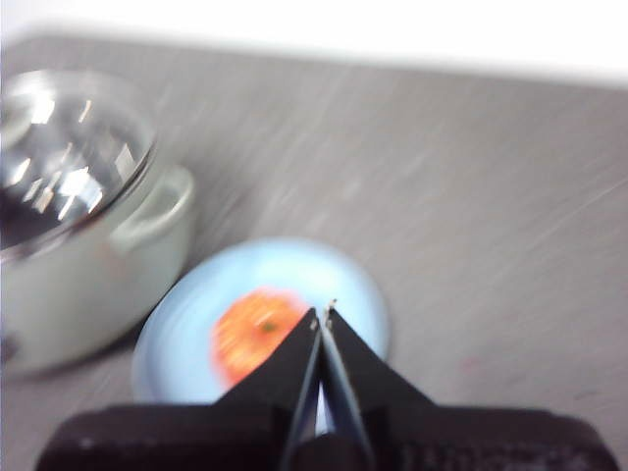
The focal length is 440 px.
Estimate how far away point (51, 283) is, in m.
0.31
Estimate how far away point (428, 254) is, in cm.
45.5
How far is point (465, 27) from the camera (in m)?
0.70
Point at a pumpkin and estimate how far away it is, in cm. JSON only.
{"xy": [257, 335], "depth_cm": 33.3}
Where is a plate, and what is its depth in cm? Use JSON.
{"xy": [178, 343], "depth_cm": 39.1}
